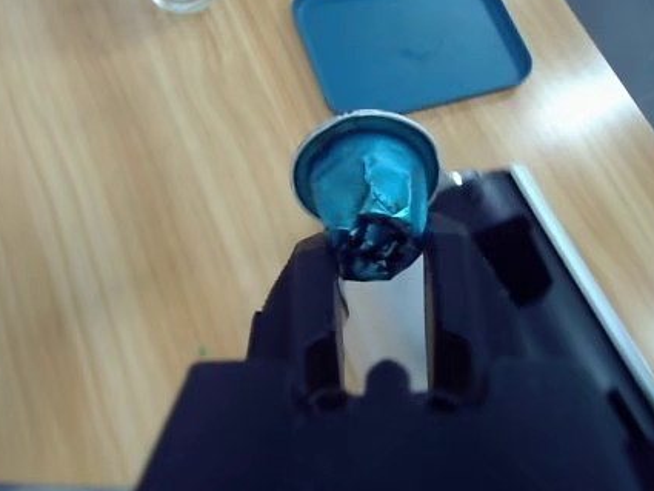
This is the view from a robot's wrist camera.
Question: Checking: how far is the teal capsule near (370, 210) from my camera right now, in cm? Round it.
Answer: Approx. 11cm.

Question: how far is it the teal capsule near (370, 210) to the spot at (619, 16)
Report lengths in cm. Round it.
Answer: Approx. 200cm.

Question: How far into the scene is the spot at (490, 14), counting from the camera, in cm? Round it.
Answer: Approx. 51cm.

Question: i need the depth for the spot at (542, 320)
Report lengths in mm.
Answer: Approx. 175mm.

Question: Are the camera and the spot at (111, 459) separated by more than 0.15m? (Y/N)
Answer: Y.

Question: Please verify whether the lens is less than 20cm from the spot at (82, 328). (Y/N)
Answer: N.

